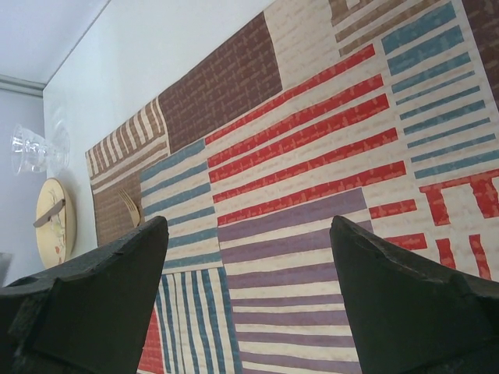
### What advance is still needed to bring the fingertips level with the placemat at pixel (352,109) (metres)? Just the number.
0.116

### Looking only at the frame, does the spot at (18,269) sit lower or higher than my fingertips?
lower

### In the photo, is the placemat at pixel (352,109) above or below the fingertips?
above

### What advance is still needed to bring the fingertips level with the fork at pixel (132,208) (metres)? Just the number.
0.181

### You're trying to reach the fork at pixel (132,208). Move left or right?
left

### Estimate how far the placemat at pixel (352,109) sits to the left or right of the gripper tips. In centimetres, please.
8.2 to the right

